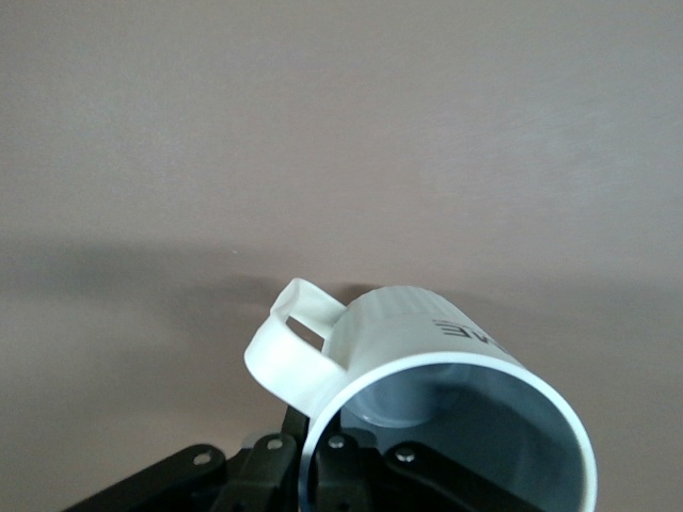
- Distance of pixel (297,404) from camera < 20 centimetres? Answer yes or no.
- Yes
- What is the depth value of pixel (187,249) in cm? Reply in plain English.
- From the viewpoint of this photo, pixel (187,249) is 24.6 centimetres away.
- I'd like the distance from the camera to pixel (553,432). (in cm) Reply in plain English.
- Pixel (553,432) is at a depth of 12.7 centimetres.
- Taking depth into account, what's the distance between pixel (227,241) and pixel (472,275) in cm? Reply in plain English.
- Pixel (227,241) and pixel (472,275) sit about 14.3 centimetres from each other.
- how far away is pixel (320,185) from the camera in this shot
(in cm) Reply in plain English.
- Pixel (320,185) is at a depth of 23.5 centimetres.
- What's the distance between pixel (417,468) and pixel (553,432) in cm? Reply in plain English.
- The vector from pixel (417,468) to pixel (553,432) has a length of 5.3 centimetres.
